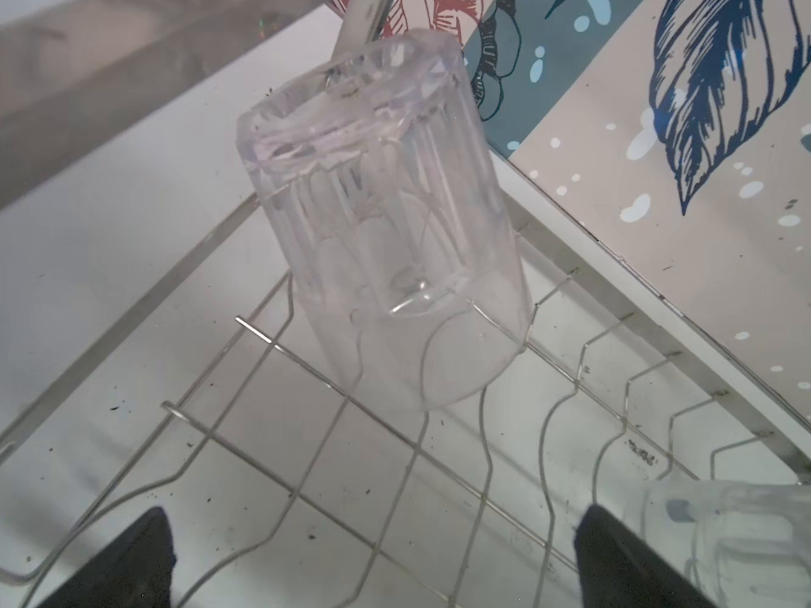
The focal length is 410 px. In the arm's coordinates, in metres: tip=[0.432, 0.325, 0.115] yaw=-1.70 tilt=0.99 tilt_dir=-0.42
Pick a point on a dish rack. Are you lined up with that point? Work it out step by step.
Dish rack: at (373, 534)
Going straight down, the gripper lands at: (279, 520)
Gap right in the picture ≈ 0.045 m
Gap up in the picture ≈ -0.006 m
Picture right, in the arm's axes = (cos(yaw), sin(yaw)) = (cos(-1.70), sin(-1.70)) = (-0.129, -0.992)
Picture up, in the arm's axes = (-sin(yaw), cos(yaw)) = (0.992, -0.129)
Move = gap right · picture right + gap up · picture up = 0.045 · (-0.129, -0.992) + (-0.006) · (0.992, -0.129) = (-0.012, -0.044) m
Target = tip + move = (0.432, 0.325) + (-0.012, -0.044) = (0.420, 0.281) m
Length of the move = √((-0.012)² + (-0.044)²) = 0.046 m
Lined up (within 0.02 m)? 0.046 ≥ 0.02, so no
